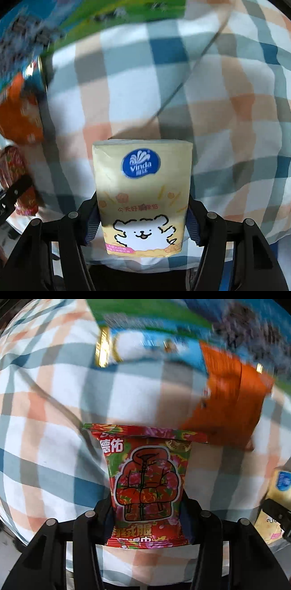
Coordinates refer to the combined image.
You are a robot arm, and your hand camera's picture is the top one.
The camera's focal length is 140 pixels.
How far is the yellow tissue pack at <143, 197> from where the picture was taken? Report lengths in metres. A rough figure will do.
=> 0.08 metres.
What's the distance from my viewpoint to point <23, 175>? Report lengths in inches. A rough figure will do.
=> 5 inches.
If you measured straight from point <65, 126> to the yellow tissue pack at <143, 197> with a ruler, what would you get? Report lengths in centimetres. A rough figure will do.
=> 10 centimetres.
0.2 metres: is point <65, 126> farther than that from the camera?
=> No.
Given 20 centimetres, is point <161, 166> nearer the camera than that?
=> Yes.
